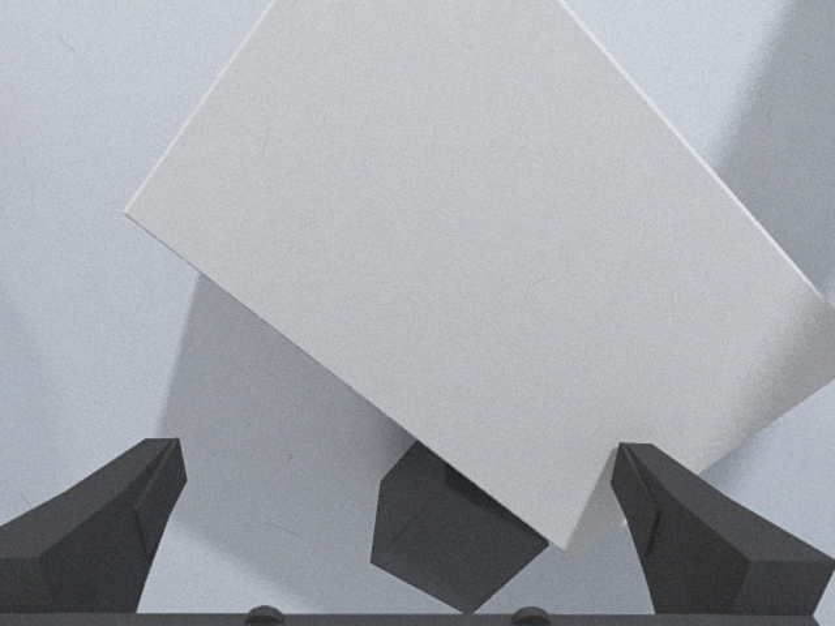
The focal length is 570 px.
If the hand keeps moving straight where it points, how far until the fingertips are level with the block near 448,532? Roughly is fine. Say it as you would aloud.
one inch
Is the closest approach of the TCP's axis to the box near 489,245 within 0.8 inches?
no
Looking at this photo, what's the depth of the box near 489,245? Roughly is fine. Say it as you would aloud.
four inches
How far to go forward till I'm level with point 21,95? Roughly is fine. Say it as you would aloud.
three inches
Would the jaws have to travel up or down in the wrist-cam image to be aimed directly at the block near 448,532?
down
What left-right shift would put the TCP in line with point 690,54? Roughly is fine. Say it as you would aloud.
three inches right
